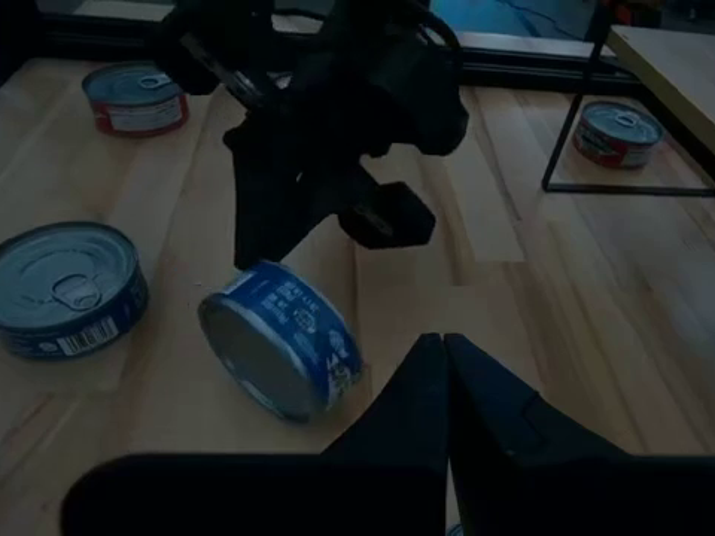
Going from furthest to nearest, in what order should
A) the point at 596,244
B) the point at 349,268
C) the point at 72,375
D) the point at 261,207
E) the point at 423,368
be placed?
the point at 596,244 > the point at 349,268 > the point at 72,375 > the point at 261,207 > the point at 423,368

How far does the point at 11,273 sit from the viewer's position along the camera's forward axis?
289mm

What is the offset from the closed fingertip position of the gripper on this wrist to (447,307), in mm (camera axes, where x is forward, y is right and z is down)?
(223, 43, 8)

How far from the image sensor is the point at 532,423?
2.50 inches

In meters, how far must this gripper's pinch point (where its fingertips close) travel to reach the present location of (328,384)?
0.12

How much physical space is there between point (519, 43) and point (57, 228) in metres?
0.60

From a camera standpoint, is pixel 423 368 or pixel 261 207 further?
pixel 261 207

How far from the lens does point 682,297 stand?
35.2cm

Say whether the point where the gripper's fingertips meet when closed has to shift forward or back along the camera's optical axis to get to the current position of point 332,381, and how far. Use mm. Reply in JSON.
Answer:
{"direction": "forward", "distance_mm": 114}

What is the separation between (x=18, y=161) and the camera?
41.1cm

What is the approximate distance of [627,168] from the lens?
47.5 centimetres

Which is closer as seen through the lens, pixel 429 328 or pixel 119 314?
pixel 119 314

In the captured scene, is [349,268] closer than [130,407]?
No

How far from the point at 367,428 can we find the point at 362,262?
0.963ft

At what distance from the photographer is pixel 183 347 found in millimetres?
296

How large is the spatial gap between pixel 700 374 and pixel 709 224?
196 millimetres

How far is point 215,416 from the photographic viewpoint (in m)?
0.26

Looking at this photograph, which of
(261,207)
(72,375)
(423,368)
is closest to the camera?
(423,368)

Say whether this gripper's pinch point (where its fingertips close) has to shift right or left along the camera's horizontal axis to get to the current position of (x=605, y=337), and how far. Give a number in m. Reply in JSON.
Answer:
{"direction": "right", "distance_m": 0.152}

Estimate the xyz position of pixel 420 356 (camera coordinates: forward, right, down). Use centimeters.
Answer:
(9.1, 1.2, 1.7)

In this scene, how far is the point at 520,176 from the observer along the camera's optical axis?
45.4 cm

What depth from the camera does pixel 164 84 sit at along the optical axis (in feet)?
1.50

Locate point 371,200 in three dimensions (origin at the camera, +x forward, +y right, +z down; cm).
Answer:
(30.7, 1.0, -4.3)

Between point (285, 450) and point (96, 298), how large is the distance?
5.38 inches

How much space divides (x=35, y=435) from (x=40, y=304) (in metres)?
0.07

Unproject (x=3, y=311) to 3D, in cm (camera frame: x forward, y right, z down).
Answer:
(27.1, -18.8, 2.4)

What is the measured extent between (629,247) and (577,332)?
0.12 m
